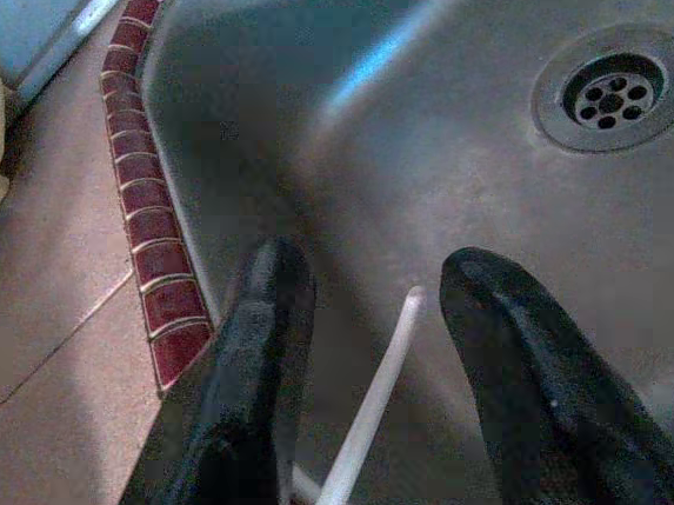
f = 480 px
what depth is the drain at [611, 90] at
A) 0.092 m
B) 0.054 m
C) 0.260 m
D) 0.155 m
C)
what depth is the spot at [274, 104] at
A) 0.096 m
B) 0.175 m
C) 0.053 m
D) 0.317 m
D)
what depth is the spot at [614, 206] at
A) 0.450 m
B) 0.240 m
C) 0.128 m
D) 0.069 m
B)
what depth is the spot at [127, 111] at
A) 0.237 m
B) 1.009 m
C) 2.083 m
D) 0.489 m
A)
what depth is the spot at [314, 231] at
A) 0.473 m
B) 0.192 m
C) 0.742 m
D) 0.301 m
D)
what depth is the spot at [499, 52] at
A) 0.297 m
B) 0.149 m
A)
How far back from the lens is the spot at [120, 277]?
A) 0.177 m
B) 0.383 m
A)
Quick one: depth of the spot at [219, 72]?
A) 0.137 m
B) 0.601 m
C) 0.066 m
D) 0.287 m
D)
